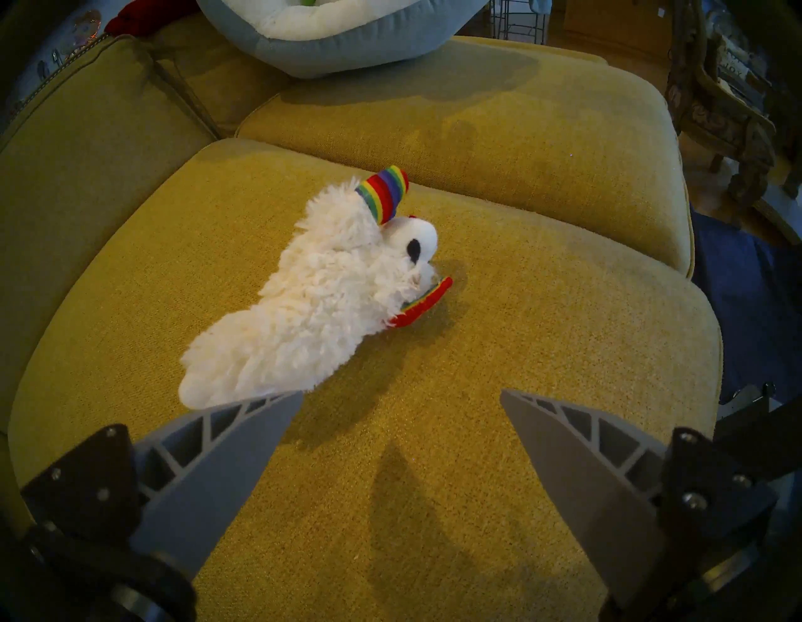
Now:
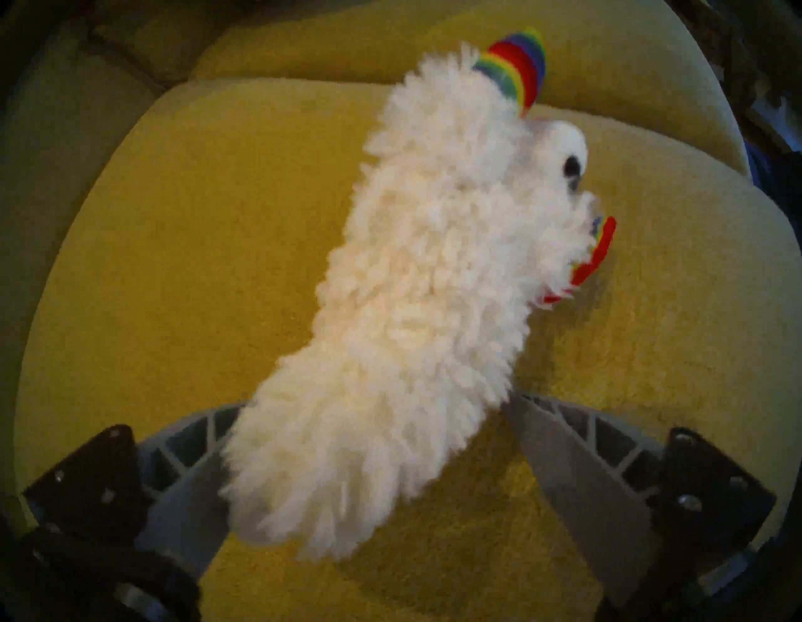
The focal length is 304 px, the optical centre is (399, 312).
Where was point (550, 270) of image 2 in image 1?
[382, 299]
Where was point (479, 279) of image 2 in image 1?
[328, 293]
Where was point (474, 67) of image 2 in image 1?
[355, 189]
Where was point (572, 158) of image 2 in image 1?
[413, 242]
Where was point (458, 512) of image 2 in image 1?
[317, 447]
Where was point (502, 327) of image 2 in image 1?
[336, 319]
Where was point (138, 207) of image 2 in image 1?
[173, 225]
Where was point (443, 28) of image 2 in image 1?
[423, 131]
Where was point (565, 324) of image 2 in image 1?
[417, 344]
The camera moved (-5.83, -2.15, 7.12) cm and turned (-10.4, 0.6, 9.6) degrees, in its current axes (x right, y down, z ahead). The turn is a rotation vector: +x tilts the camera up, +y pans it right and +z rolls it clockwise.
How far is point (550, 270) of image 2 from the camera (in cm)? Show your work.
Same point in image 1: (382, 299)
Lens distortion: small
With the camera's turn undone = (382, 299) rotated by (10.4, -0.6, -9.6) degrees = (372, 246)
Shift in x = 372 - 550 = -178 px
Pixels from centre = 372 - 399 = -27 px
Depth = (focal length * move right - pixels from centre * move ahead) / shift = (304 * (-5.83) - (-27) * 7.12) / (-178) = (-1772.32 - (-192.24)) / (-178) = -1580.08 / (-178) = 8.9 cm
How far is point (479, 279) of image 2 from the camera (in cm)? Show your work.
Same point in image 1: (328, 293)
Lens distortion: small
With the camera's turn undone = (328, 293) rotated by (10.4, -0.6, -9.6) degrees = (316, 249)
Shift in x = 316 - 479 = -163 px
Pixels from centre = 316 - 399 = -83 px
Depth = (focal length * move right - pixels from centre * move ahead) / shift = (304 * (-5.83) - (-83) * 7.12) / (-163) = (-1772.32 - (-590.96)) / (-163) = -1181.36 / (-163) = 7.2 cm
